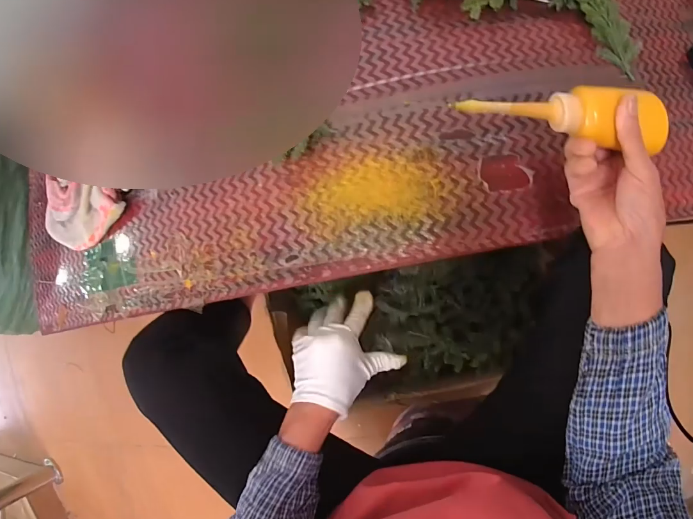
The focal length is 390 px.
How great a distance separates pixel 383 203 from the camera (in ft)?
1.338

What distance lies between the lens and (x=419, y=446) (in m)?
0.537

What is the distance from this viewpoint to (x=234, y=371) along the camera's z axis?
1.612 ft

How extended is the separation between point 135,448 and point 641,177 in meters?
1.295

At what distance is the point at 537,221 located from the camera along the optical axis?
1.212 feet

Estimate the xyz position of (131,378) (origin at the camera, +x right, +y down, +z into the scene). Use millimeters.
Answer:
(-258, 137, 402)

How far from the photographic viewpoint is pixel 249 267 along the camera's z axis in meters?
0.441

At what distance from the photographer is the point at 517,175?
37.3 cm

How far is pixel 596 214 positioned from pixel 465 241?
0.159m

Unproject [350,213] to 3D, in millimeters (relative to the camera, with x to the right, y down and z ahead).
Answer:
(4, -49, 414)

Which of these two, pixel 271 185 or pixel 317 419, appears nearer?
pixel 317 419

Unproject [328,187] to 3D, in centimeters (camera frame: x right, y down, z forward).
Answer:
(-1.9, -7.8, 42.2)

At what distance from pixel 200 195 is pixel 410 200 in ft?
0.835

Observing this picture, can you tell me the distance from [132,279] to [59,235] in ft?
0.675

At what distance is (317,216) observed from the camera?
1.390ft

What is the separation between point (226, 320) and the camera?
1.737 ft

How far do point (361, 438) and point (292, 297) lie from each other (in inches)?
12.59

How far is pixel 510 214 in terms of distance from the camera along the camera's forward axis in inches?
14.82

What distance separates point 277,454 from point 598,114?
0.413 m
